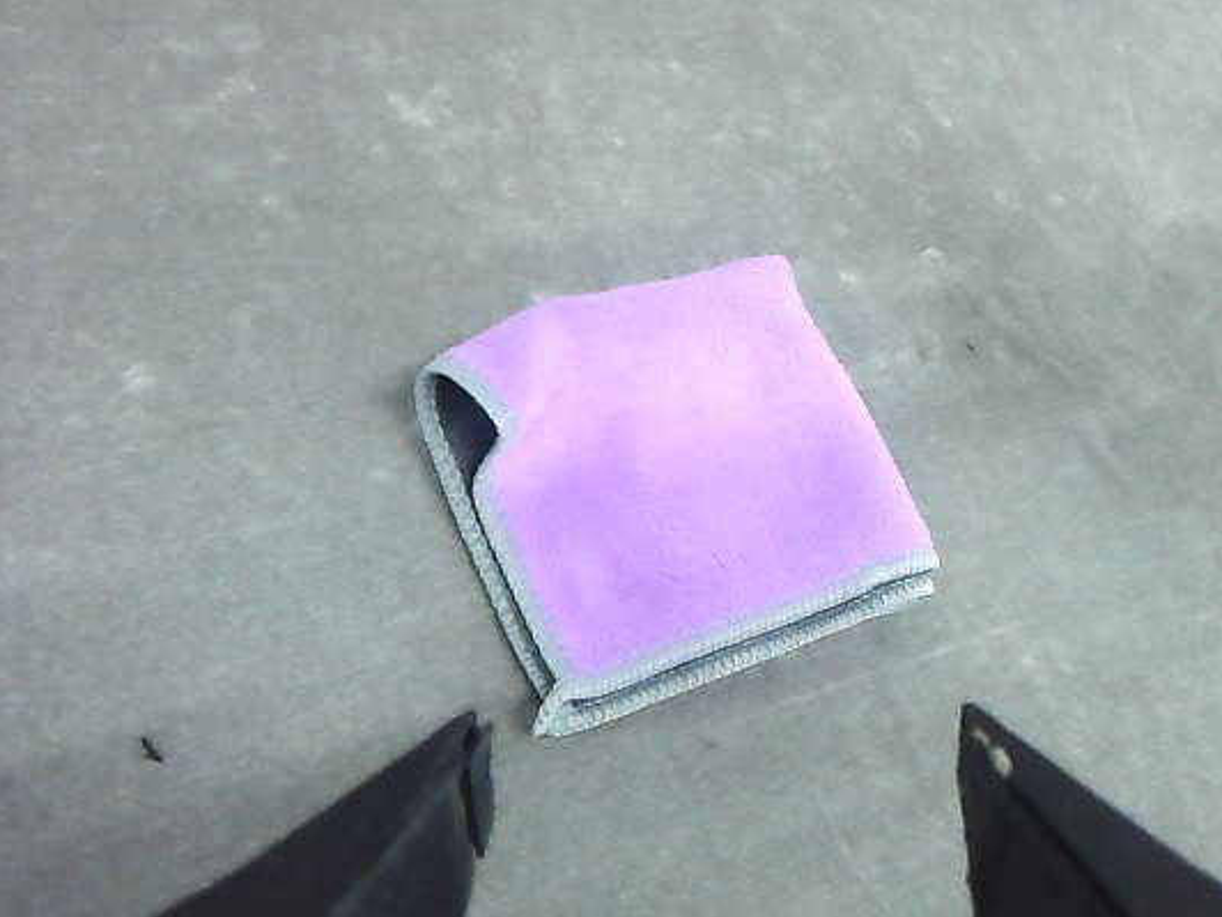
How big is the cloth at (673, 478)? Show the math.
True span ≈ 12.4 cm
Endpoints: (603, 293), (745, 667)
Apparent span = sqrt((745 - 603)^2 + (667 - 293)^2) = 400 px
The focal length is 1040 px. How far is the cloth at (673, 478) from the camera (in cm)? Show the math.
Depth = focal length * true span / apparent span = 1040 * 12.4 / 400 = 32.2 cm
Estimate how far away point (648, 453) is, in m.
0.326
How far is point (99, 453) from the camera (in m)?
0.280
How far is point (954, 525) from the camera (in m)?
0.369
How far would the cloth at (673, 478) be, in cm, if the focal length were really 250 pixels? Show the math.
Depth = focal length * true span / apparent span = 250 * 12.4 / 400 = 7.8 cm
